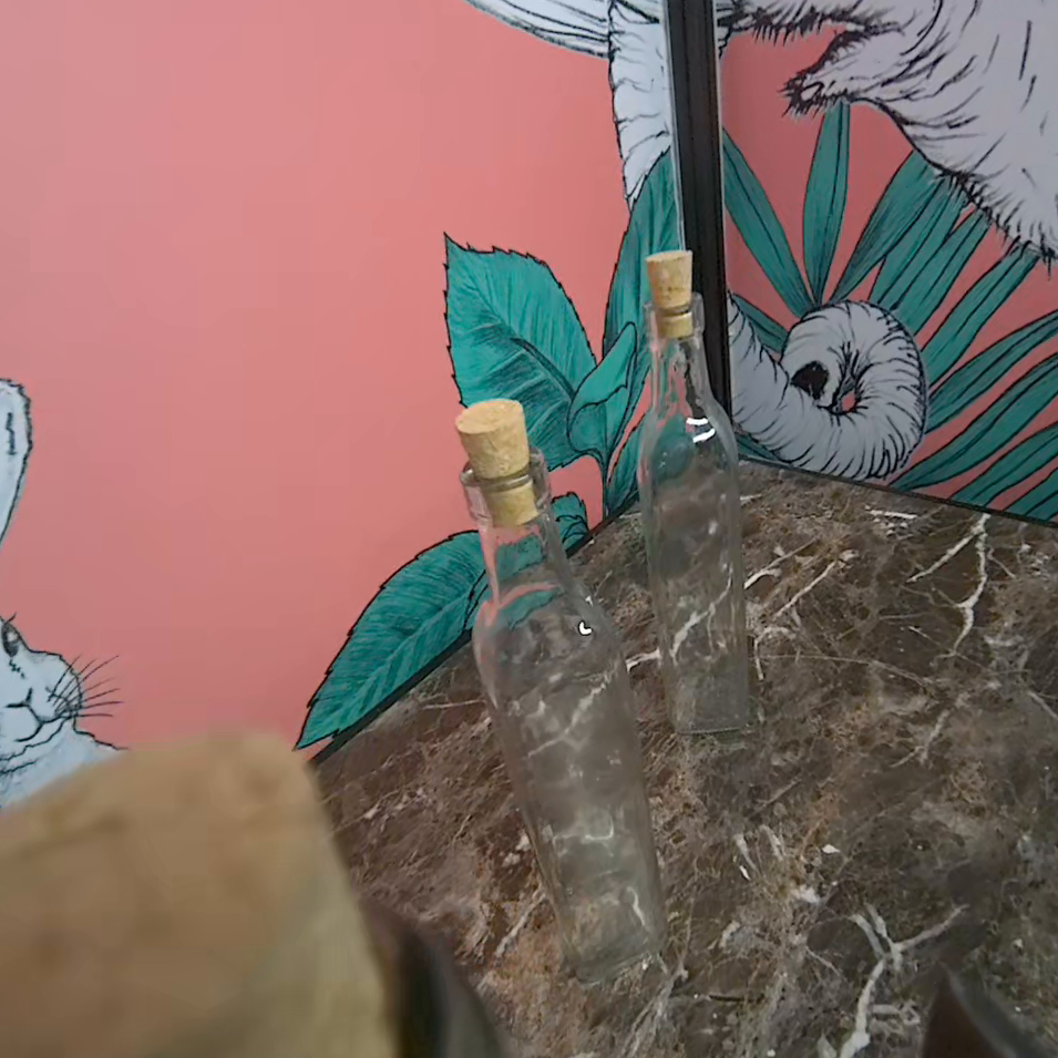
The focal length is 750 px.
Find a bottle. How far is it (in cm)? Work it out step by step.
Position in the image: (547, 648)
Edges: (488, 706), (625, 669)
Span in the image = √((625 - 488)² + (706 - 669)²) = 142 px
Actual span ≈ 5.3 cm
Distance = focal length × actual span / span in the image = 750 × 5.3 / 142 = 28.0 cm
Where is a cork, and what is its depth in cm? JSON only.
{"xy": [489, 427], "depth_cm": 23.8}
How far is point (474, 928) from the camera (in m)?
0.41
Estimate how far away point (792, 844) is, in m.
0.42
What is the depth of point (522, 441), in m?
0.25
